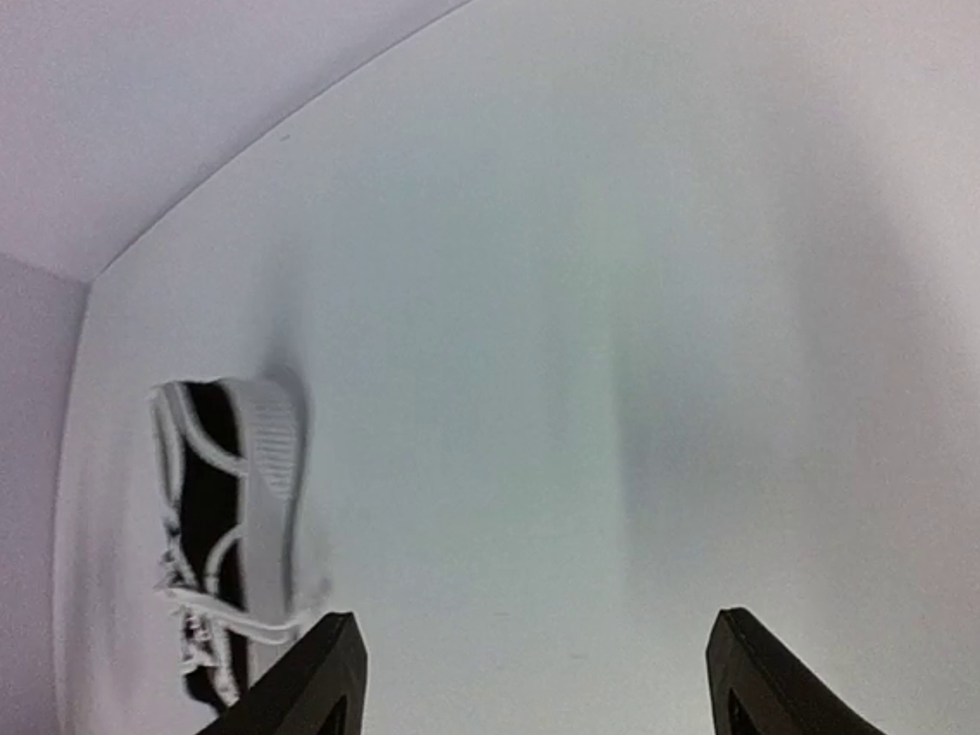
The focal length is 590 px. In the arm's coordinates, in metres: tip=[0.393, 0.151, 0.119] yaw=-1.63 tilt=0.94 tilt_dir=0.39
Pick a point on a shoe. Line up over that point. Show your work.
Shoe: at (221, 523)
Spot straight below the gripper: (717, 587)
Error right in the image ≈ -0.237 m
Error up in the image ≈ 0.024 m
Image right, in the arm's axes = (cos(yaw), sin(yaw)) = (cos(-1.63), sin(-1.63)) = (-0.059, -0.998)
Image up, in the arm's axes = (-sin(yaw), cos(yaw)) = (0.998, -0.059)
Move = error right × image right + error up × image up = -0.237 × (-0.059, -0.998) + 0.024 × (0.998, -0.059) = (0.038, 0.235) m
New position = tip + move = (0.393, 0.151) + (0.038, 0.235) = (0.431, 0.386) m
Length of the move = √(0.038² + 0.235²) = 0.238 m
Lined up before moving (within 0.02 m)? 0.238 ≥ 0.02, so no
